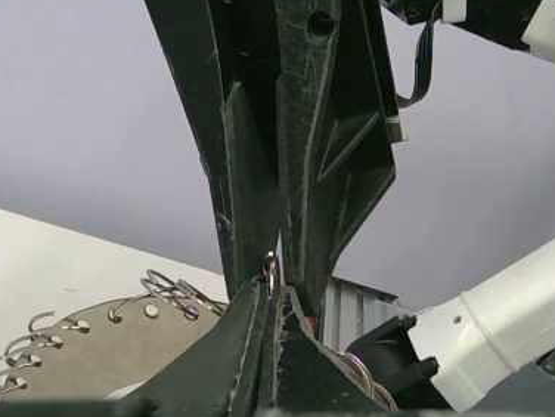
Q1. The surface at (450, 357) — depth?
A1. 15.2 in

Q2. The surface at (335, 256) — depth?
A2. 7.0 in

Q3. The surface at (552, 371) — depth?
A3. 27.4 in

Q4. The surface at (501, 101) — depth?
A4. 24.6 in

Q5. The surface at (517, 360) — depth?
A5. 15.2 in

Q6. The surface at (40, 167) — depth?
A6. 28.5 in

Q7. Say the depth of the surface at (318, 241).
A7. 6.4 in

